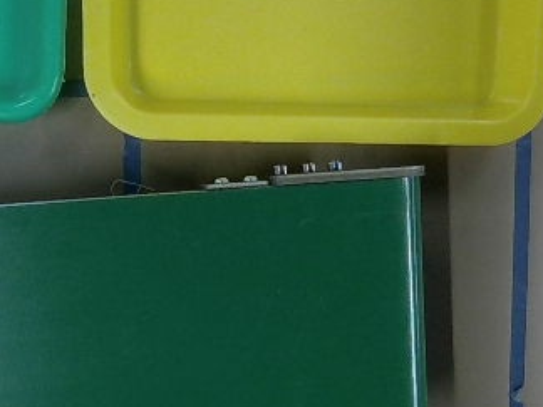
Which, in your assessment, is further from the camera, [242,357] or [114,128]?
[114,128]

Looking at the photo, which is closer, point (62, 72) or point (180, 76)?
point (62, 72)

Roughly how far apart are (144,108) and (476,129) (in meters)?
0.187

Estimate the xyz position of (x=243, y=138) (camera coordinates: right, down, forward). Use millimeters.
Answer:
(-15, -36, 434)

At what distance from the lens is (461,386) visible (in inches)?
19.27

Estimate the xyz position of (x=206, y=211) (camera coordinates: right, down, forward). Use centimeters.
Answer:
(-3.3, 0.4, 39.2)

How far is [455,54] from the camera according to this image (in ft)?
1.558

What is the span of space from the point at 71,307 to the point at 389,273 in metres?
0.165

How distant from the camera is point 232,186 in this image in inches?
15.56

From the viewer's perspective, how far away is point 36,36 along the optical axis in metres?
0.431

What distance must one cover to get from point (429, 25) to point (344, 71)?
58 mm

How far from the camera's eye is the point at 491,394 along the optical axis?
0.493m

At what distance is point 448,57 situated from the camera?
0.475 meters

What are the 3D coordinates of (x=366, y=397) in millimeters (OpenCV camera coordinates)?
(50, 103, 407)

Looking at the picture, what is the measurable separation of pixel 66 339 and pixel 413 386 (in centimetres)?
18.4

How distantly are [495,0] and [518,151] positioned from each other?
0.296 ft

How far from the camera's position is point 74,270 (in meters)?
0.384

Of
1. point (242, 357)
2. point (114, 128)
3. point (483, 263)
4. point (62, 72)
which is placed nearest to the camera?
point (242, 357)

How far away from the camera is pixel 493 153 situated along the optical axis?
0.483 m

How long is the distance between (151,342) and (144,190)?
103mm

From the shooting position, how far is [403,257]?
1.336ft

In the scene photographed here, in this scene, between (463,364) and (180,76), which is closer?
(180,76)

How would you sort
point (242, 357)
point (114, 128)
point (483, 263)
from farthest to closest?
point (483, 263)
point (114, 128)
point (242, 357)
